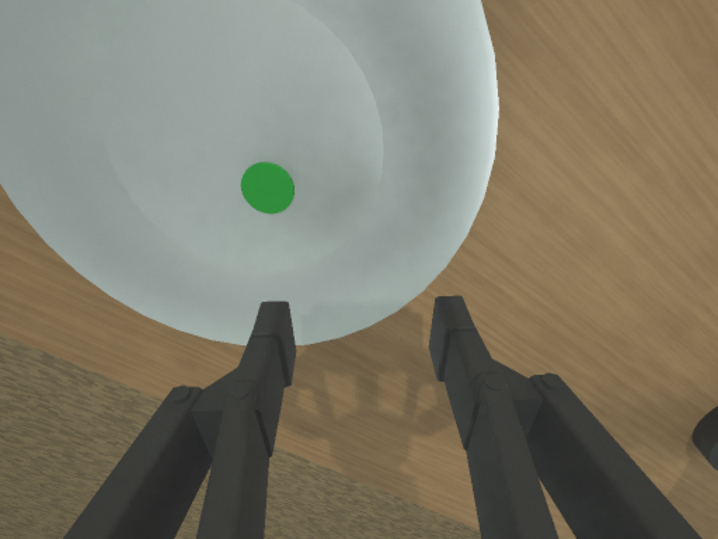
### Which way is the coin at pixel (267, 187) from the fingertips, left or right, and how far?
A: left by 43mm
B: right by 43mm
A

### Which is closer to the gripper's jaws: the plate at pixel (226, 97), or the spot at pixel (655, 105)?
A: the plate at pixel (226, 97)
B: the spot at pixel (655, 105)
A

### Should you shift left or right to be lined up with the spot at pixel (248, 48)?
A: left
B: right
A

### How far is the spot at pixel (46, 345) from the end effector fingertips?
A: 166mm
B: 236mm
B

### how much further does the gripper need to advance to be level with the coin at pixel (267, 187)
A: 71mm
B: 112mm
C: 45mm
A

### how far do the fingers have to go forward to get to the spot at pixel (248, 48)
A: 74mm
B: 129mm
A

